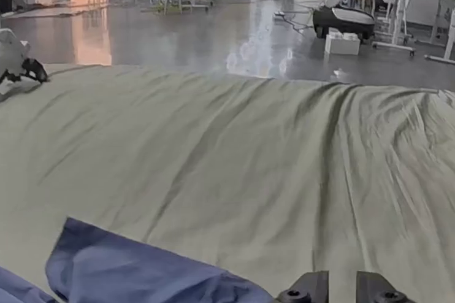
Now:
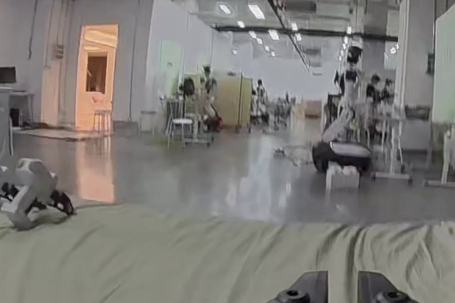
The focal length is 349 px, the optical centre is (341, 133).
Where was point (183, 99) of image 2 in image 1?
out of view
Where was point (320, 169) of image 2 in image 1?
[320, 34]
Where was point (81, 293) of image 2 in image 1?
[37, 158]
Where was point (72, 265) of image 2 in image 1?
[34, 130]
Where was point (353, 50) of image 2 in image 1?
out of view
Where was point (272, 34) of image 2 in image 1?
out of view
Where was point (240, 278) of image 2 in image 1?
[208, 134]
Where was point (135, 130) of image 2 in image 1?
out of view
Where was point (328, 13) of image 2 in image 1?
out of view
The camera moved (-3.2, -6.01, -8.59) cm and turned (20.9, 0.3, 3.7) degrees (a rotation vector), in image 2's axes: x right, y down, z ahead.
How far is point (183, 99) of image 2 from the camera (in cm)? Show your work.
Same point in image 1: out of view, so can't triangulate
Depth by eye ≈ 611.2 cm
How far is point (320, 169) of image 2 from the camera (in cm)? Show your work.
Same point in image 1: (320, 34)
Lens distortion: small
With the camera's turn undone = (320, 34) rotated by (-20.9, -0.3, -3.7) degrees = (317, 165)
Shift in y = 165 − 169 = -4 px, too small to triangulate
Depth by eye ≈ 418.7 cm
